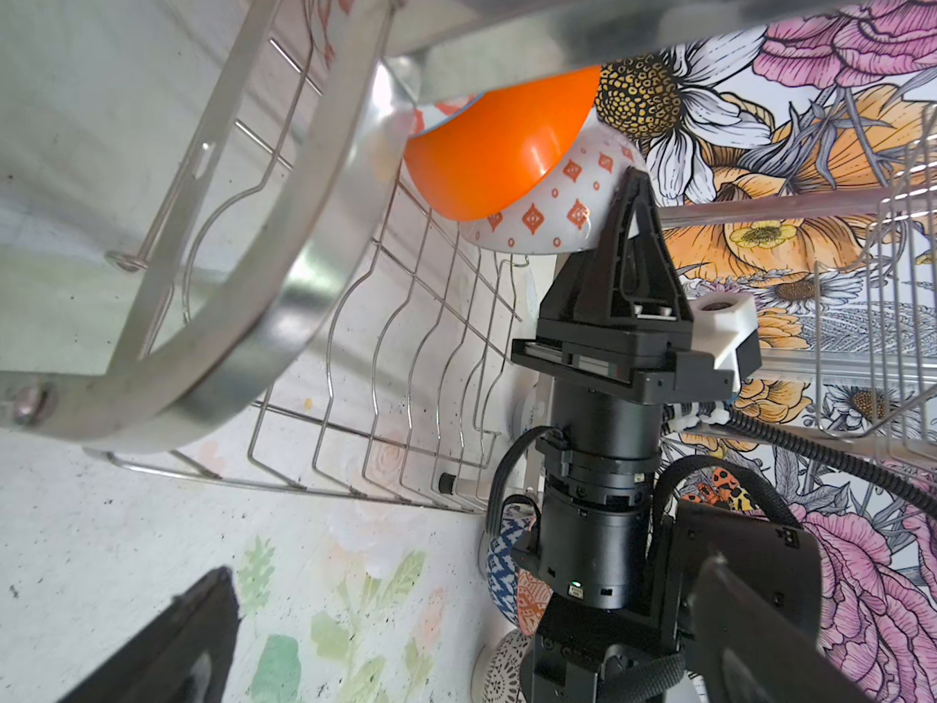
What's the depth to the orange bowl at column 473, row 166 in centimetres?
around 21.4 centimeters

